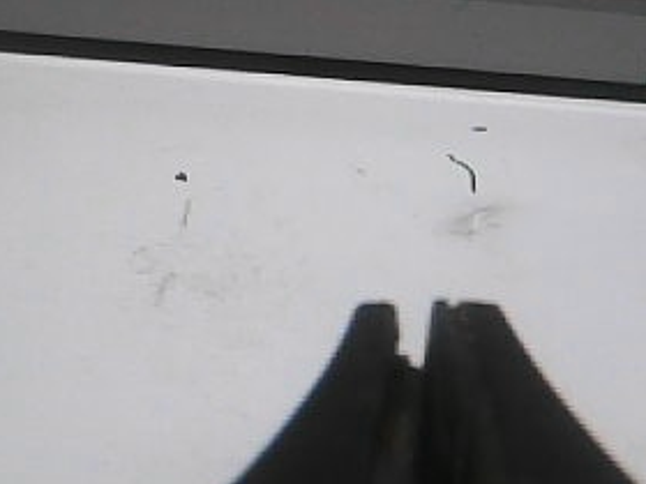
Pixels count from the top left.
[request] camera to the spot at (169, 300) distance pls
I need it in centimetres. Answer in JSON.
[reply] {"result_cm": 42.2}
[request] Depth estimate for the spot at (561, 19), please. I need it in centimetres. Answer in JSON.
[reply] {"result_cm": 55.8}
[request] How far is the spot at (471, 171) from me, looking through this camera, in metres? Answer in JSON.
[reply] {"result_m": 0.508}
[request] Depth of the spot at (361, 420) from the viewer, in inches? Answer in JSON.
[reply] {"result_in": 3.9}
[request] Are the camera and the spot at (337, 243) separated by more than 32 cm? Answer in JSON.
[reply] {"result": true}
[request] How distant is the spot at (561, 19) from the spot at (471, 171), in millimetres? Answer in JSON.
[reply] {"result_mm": 109}
